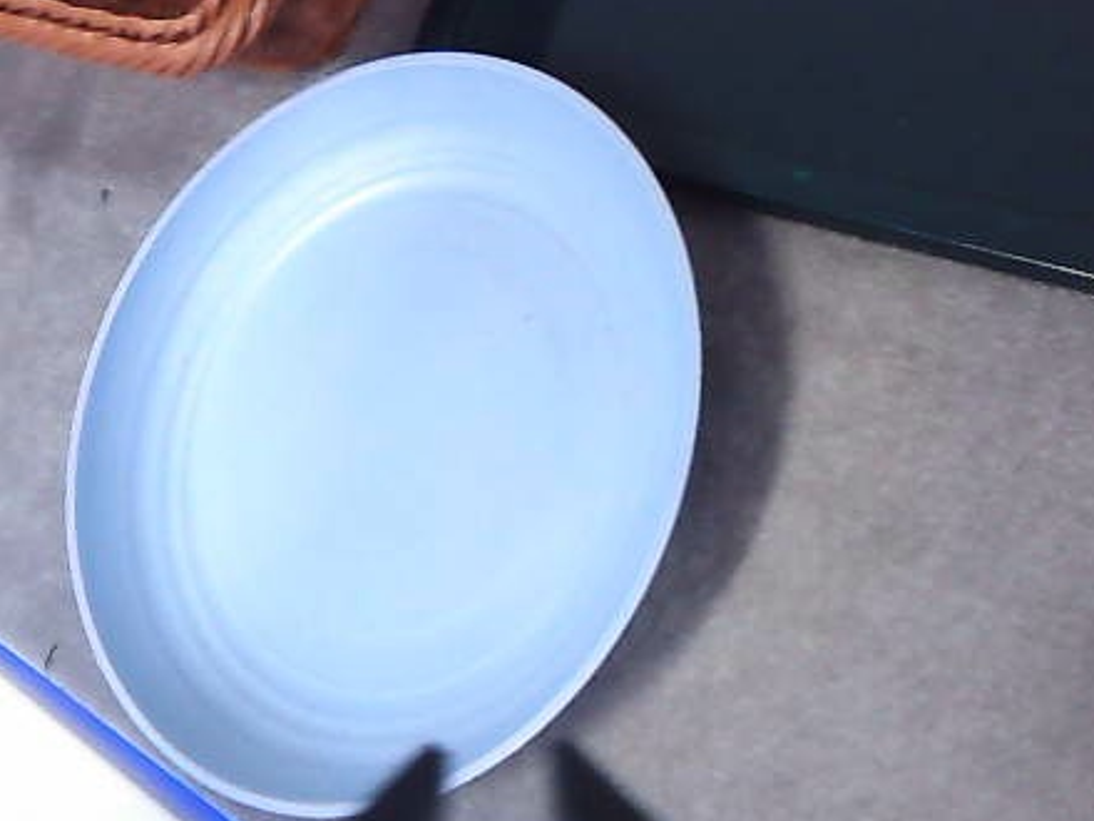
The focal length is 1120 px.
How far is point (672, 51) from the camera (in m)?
0.283
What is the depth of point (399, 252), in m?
0.314
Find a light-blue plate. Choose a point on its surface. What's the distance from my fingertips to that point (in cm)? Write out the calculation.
Where the fingertips would meet: at (503, 775), depth ≈ 12.3 cm
Light-blue plate: at (384, 436), depth ≈ 30.6 cm
Ahead = object depth - fingertip depth = 30.6 - 12.3 = 18.3 cm
Right of the fingertips ≈ -3.1 cm
Down from the fingertips ≈ -4.9 cm
Total distance = √(ahead² + right² + down²) = √(18.3² + (-3.1)² + (-4.9)²) = 19.2 cm
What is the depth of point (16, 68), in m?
0.431
